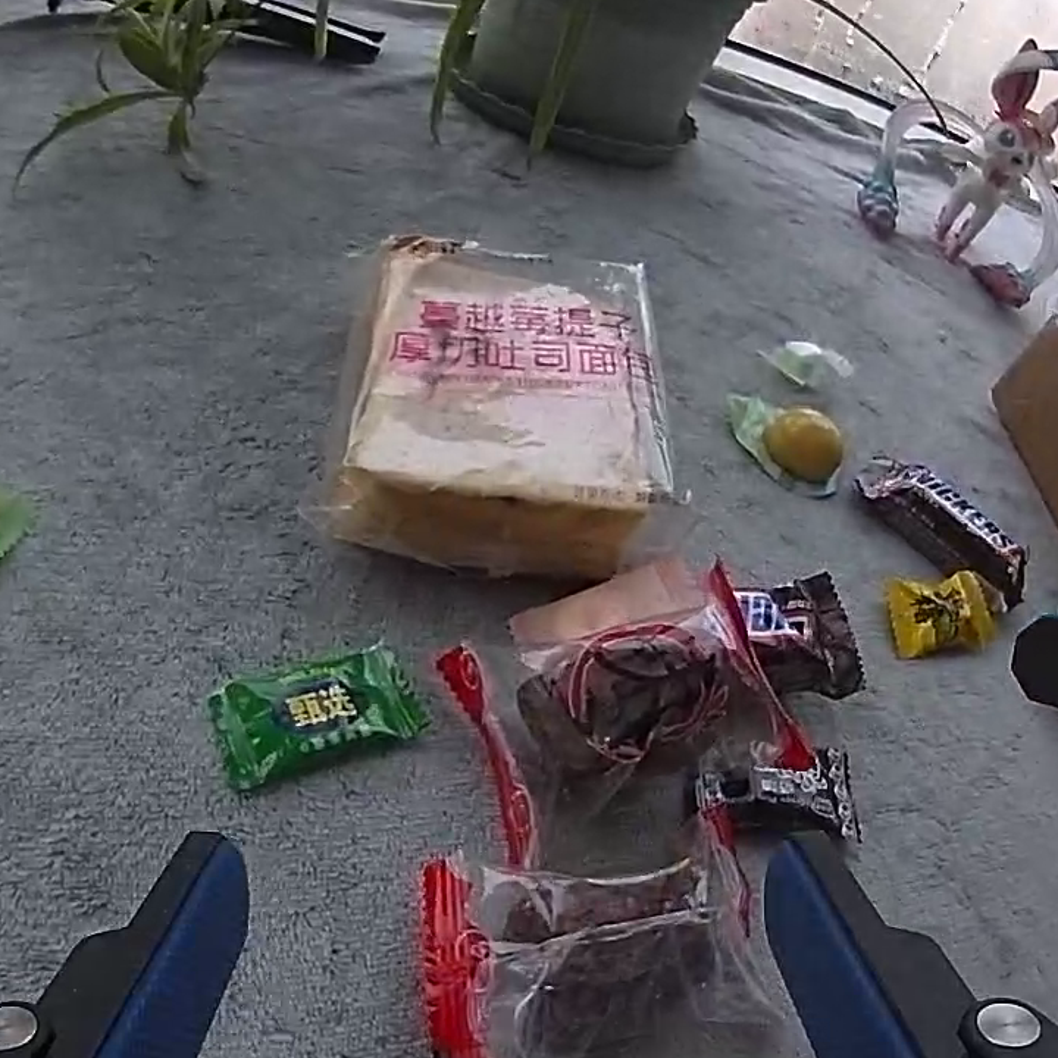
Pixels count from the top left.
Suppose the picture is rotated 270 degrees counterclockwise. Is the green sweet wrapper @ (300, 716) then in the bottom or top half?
top

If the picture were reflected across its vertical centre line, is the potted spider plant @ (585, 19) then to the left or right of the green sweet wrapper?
left

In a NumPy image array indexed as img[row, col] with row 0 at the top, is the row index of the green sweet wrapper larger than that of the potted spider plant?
yes

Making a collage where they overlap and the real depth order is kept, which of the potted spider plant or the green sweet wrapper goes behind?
the potted spider plant

